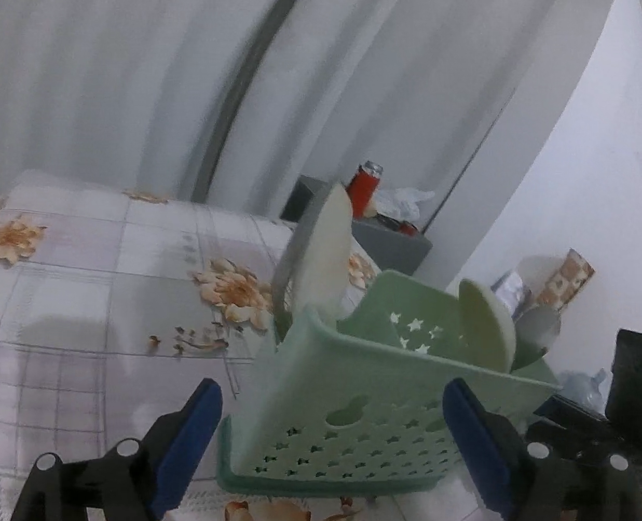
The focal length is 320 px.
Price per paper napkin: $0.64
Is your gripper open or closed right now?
Your gripper is open, with a wide gap between its two fingers.

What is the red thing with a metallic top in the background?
A red cylindrical container

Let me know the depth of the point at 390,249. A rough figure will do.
1.15 m

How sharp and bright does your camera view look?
The view is somewhat soft and grainy, with dim indoor lighting.

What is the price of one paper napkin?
One paper napkin costs $0.64.

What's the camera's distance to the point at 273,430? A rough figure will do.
0.12 m

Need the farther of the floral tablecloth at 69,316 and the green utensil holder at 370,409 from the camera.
The floral tablecloth

